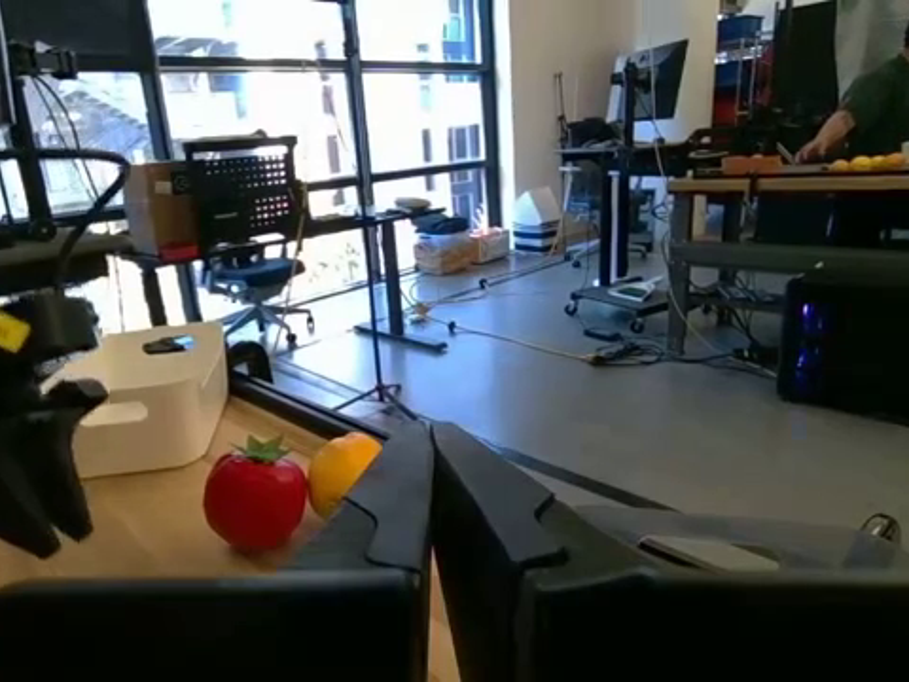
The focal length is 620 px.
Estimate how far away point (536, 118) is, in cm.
507.4
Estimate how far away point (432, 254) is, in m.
4.89
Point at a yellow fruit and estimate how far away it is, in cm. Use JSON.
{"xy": [349, 453], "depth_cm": 41.9}
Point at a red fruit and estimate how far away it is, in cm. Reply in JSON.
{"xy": [256, 493], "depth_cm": 38.5}
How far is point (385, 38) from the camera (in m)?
4.53
